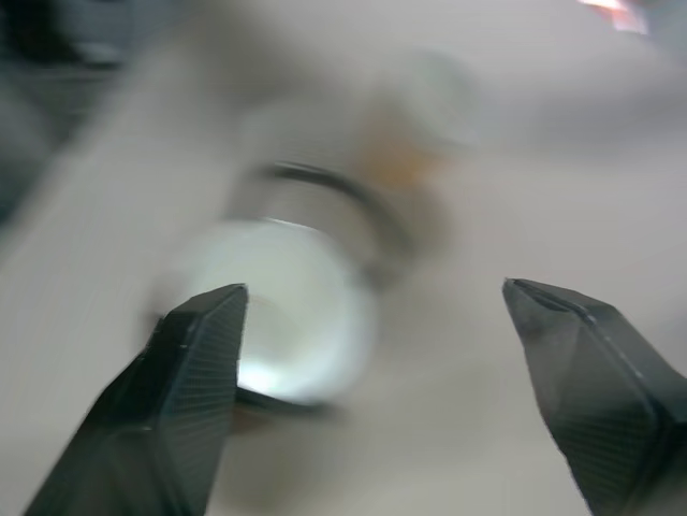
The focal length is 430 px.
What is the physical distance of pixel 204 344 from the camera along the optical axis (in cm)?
7.3

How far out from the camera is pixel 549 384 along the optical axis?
82 millimetres

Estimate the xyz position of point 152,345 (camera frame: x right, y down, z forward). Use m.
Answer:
(-0.030, 0.014, 0.069)

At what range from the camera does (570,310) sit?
0.076 meters

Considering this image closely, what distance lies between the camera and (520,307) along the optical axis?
3.74 inches

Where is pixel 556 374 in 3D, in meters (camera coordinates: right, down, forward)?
(0.041, 0.022, 0.080)

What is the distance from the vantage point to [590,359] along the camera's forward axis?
70 millimetres

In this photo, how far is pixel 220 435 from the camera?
80mm

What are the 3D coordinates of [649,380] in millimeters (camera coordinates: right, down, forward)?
(45, 18, 60)

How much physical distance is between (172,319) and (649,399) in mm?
75

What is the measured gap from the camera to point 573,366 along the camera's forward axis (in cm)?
7.4

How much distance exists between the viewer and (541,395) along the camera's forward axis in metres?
0.086

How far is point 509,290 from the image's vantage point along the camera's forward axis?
101 mm
